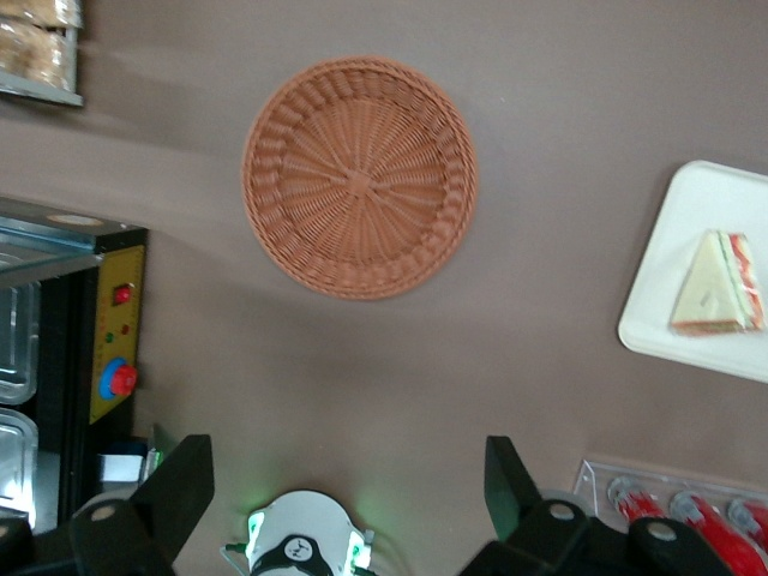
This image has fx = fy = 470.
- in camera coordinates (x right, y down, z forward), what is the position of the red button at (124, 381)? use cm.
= (-35.5, 11.7, 62.4)
